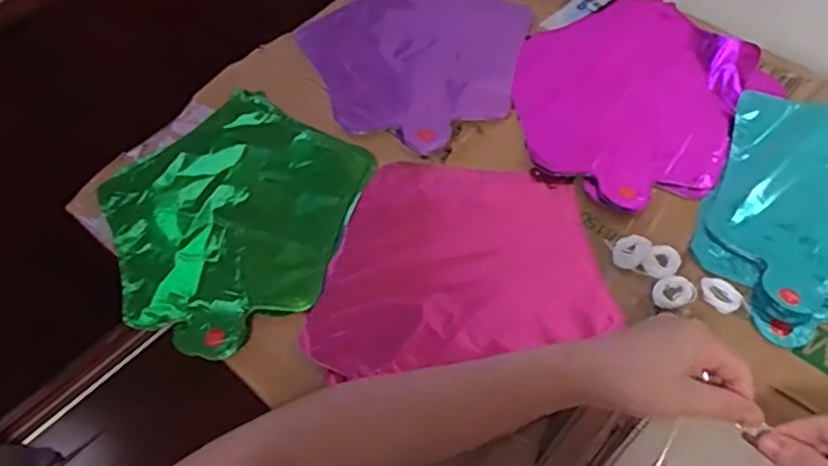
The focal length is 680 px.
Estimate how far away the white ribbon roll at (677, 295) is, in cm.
51.5
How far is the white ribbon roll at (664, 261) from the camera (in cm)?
53.5
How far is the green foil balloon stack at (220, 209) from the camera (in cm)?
59.7
